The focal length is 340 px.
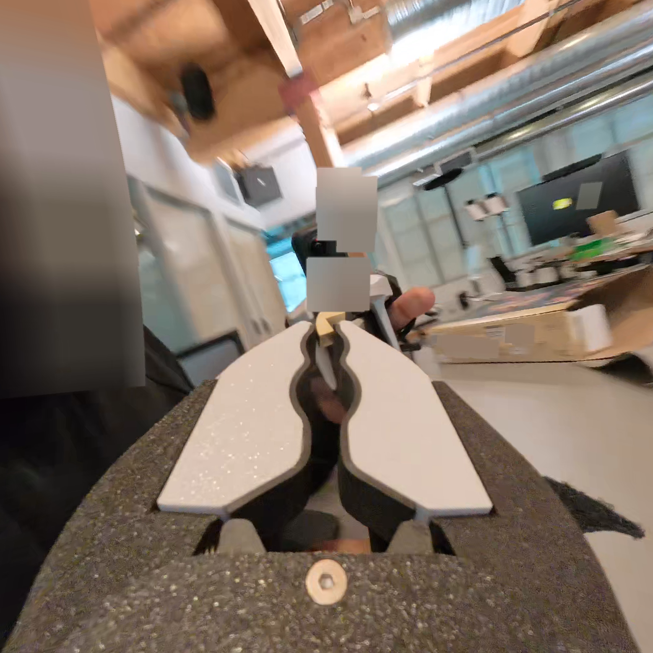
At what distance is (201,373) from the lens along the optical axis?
925 millimetres

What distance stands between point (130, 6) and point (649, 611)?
12.065ft

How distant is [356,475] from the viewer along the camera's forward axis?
0.068 metres

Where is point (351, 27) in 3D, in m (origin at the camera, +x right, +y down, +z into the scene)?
(0.210, -2.526, 3.073)

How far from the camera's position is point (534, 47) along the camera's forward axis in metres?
4.263

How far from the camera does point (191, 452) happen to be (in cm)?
7.2

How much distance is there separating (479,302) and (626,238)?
2.146 meters

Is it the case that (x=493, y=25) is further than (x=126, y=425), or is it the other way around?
(x=493, y=25)

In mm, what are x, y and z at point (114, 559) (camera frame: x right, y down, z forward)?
(-35, 38, 53)

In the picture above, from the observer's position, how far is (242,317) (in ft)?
11.933

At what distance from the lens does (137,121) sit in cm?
290.0

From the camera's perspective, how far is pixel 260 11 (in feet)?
8.076

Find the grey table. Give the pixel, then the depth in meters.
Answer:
(555, 448), 0.293 meters

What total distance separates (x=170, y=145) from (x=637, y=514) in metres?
3.910

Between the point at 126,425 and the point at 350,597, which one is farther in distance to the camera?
the point at 126,425

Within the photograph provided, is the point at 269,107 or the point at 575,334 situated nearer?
the point at 575,334

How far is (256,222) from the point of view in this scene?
4.694 m

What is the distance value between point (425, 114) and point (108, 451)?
17.311 ft
